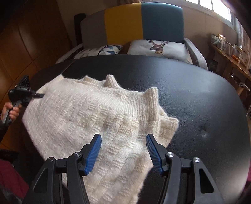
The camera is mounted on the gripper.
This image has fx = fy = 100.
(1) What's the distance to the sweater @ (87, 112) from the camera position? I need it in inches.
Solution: Roughly 7.2 inches.
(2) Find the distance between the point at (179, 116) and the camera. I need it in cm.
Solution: Roughly 18.9 centimeters.
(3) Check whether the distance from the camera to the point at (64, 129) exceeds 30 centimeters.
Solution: No.
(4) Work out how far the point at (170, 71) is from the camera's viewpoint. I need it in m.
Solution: Roughly 0.285 meters.
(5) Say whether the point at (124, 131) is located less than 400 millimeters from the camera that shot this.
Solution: Yes.
